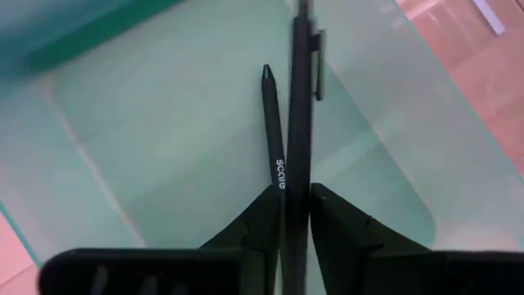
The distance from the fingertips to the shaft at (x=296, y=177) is 1.5 cm.
